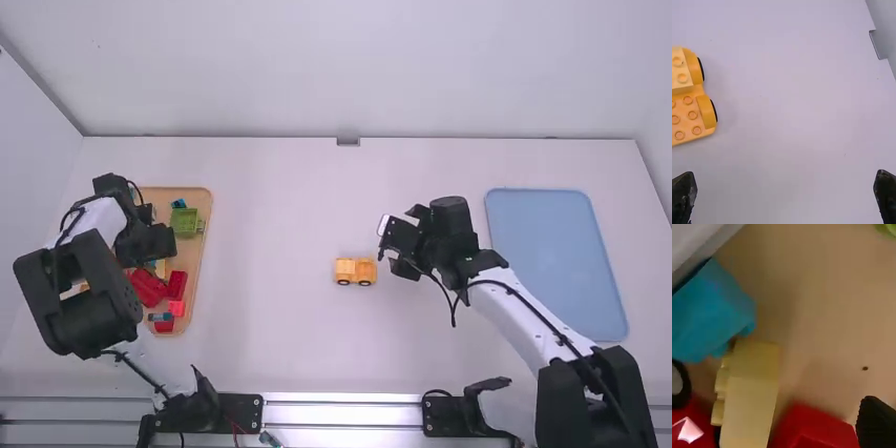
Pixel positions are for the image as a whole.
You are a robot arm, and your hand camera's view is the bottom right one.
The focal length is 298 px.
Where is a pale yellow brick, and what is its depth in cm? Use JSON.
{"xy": [753, 404], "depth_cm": 11.0}
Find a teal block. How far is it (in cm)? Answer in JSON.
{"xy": [698, 313], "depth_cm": 10.6}
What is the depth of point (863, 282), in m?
0.129
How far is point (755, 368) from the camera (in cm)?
11.5
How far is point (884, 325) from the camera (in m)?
0.136
